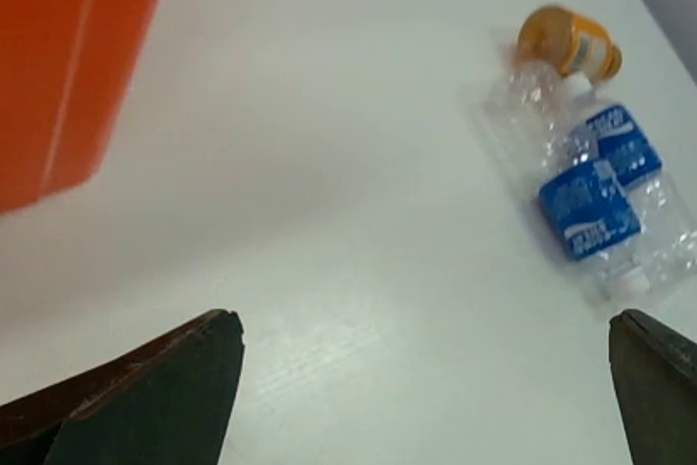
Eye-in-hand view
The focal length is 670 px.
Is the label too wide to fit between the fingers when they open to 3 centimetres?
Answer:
yes
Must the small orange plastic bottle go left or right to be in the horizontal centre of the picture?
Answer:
left
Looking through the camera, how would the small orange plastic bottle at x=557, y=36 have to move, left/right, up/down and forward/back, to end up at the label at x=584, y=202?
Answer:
right 1.0 centimetres; down 15.3 centimetres; back 7.1 centimetres
